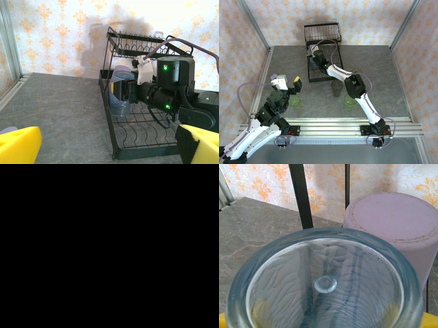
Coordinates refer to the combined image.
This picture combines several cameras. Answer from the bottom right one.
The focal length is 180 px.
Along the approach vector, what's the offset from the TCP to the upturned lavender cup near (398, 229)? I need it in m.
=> 0.025 m
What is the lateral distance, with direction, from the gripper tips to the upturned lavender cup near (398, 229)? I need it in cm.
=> right by 3.7 cm
